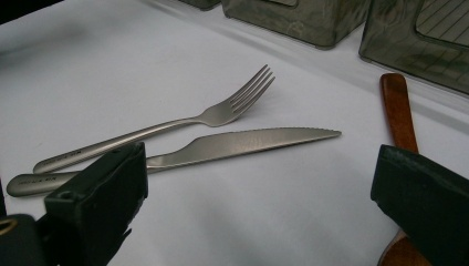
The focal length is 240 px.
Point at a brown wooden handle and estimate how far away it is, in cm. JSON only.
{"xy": [393, 83], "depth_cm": 16.8}
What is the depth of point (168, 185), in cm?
15.6
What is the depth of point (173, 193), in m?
0.15
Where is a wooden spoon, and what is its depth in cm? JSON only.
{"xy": [400, 255], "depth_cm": 10.7}
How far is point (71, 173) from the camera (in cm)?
17.2
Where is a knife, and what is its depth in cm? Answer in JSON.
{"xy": [214, 146], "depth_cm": 16.4}
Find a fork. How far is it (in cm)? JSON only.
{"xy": [221, 113], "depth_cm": 18.5}
